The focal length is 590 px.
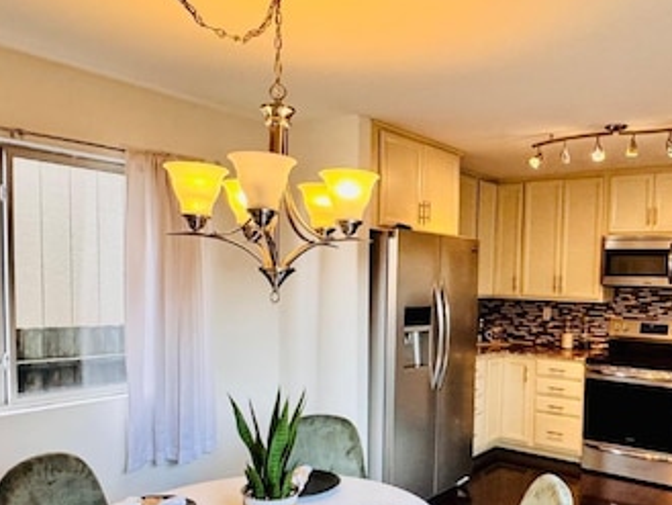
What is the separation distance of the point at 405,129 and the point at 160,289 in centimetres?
175

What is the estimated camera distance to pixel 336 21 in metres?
2.34

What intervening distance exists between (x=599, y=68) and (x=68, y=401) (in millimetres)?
2890

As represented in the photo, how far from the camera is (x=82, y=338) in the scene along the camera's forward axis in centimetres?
322

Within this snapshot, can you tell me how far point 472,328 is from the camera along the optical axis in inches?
160

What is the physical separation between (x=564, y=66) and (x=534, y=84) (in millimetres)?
275

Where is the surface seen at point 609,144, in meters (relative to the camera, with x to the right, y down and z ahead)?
(1.83, -0.73, 3.78)

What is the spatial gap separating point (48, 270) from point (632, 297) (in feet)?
13.3

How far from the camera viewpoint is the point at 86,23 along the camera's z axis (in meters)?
2.62

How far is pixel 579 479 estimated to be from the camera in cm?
410

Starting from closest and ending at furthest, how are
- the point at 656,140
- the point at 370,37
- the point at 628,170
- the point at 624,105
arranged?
the point at 370,37
the point at 624,105
the point at 656,140
the point at 628,170

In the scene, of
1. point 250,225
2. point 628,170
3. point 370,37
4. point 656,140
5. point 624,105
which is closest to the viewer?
point 250,225

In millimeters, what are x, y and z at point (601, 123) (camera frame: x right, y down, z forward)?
(1557, -753, 3330)

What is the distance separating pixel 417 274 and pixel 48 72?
2.06 meters

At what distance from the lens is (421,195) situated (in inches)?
159

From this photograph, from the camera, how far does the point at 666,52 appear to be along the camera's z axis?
225cm

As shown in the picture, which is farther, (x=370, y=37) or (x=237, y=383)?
(x=237, y=383)

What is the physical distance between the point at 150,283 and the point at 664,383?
11.1ft

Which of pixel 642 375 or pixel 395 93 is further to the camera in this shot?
pixel 642 375

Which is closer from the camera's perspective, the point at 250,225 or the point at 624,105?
the point at 250,225

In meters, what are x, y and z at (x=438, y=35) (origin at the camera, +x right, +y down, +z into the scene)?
(0.41, -0.83, 2.36)

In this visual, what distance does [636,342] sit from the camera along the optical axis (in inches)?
175

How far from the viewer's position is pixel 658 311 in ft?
14.5
